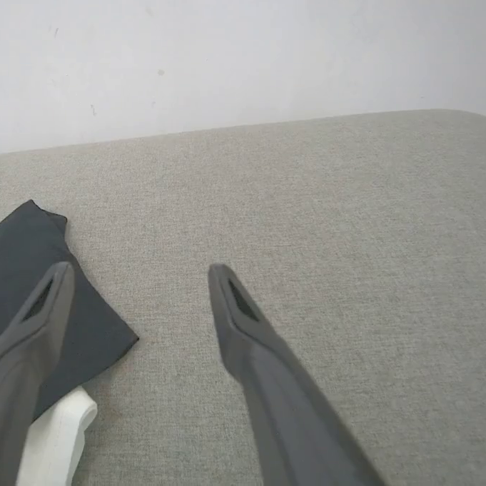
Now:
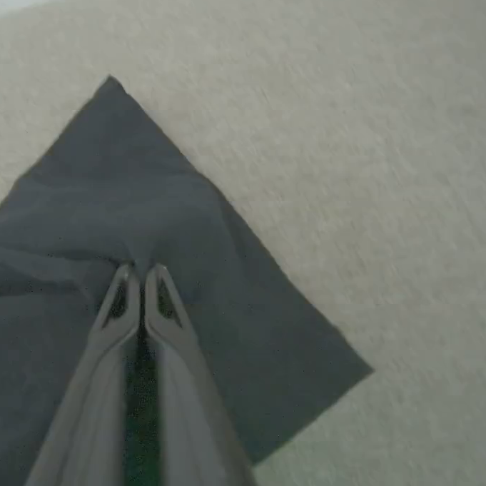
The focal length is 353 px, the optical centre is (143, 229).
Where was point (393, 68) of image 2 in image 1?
[470, 179]
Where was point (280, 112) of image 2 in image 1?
[388, 194]
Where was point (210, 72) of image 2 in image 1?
[332, 168]
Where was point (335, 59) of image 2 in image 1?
[424, 170]
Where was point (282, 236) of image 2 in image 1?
[403, 261]
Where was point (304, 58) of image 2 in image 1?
[401, 167]
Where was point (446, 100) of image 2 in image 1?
out of view
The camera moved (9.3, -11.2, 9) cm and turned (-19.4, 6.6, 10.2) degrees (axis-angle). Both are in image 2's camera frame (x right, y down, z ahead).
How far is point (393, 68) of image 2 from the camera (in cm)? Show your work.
In image 1: (470, 179)
Lens distortion: too large to triangulate
Depth ≈ 26.7 cm
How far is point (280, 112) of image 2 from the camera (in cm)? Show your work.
In image 1: (388, 194)
Lens distortion: small
Corrected for the turn = (388, 194) rotated by (19.4, -6.6, -10.2) degrees = (335, 29)
Parallax in y = 29 − 112 = -83 px
Pixels from centre = 29 − 229 = -200 px
Depth = (focal length × move down − pixels from centre × move ahead) ÷ parallax = (353 × (-11.2) − (-200) × 9) ÷ (-83) = (-3953.6 − (-1800)) ÷ (-83) = -2153.6 ÷ (-83) = 25.9 cm
